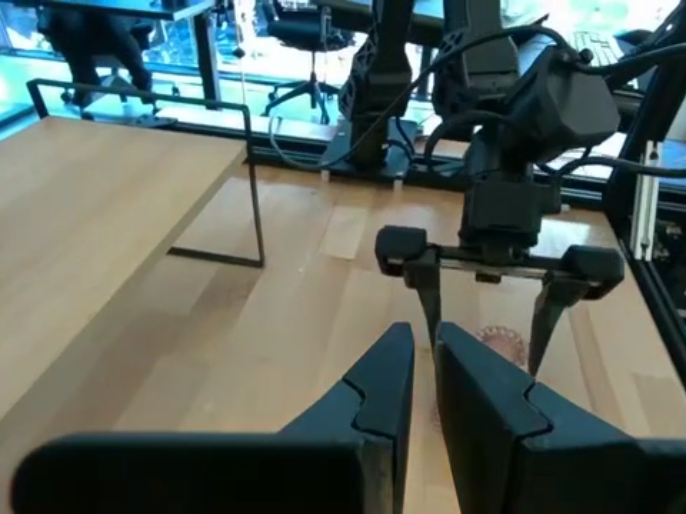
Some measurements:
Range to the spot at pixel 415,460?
35.2 cm
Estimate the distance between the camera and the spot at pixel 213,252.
55.0 cm
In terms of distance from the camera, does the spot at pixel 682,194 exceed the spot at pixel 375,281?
yep
